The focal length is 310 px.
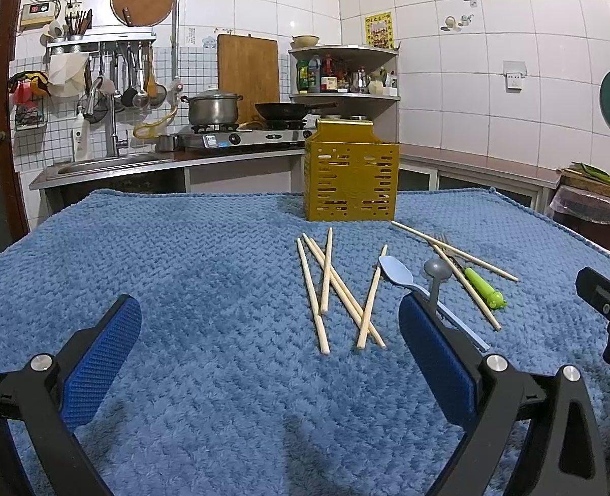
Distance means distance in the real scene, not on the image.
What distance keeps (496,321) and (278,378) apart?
21.5 centimetres

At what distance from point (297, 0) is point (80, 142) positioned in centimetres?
175.3

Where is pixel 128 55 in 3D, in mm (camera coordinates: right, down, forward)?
(-874, -956, 1178)

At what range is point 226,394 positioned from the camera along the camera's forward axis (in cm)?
19.1

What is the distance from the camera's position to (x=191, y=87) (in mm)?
1522

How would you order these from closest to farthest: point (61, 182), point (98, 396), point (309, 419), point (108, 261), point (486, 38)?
point (98, 396)
point (309, 419)
point (108, 261)
point (61, 182)
point (486, 38)

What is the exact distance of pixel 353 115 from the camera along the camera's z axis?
2130mm

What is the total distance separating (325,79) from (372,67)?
392mm

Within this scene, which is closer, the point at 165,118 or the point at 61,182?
the point at 61,182

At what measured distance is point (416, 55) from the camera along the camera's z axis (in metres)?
1.69

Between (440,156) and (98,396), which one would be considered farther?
(440,156)

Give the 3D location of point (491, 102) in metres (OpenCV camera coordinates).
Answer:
(1.105, -0.778, 1.435)

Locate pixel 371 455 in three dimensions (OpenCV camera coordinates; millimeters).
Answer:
(41, 120, 150)

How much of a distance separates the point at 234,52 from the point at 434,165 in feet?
4.33

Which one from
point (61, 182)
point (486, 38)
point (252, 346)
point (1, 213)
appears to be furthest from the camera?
point (486, 38)

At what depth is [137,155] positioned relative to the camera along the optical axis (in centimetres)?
131.1

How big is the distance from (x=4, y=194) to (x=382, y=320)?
5.839 ft

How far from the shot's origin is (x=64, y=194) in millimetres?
904

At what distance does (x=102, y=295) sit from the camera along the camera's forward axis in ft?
0.90

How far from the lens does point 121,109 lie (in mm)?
1262

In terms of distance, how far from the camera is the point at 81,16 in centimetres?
92.1

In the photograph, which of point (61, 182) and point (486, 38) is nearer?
point (61, 182)
